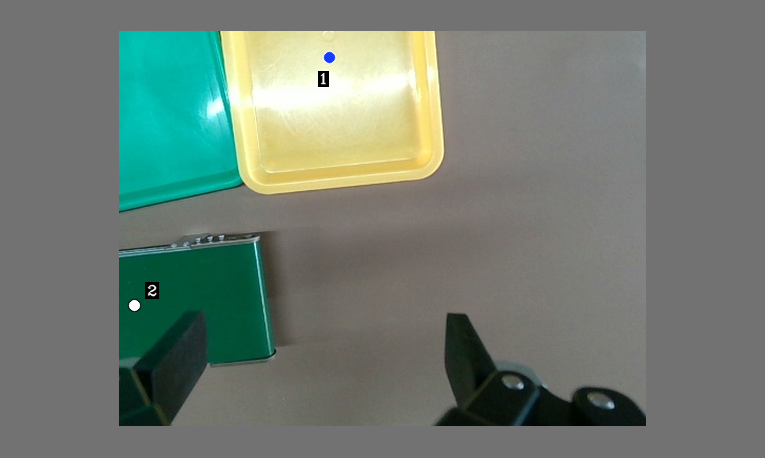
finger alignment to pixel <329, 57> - left 0.023 m / up 0.169 m
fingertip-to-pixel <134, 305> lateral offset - left 0.264 m
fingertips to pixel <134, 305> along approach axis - 0.327 m
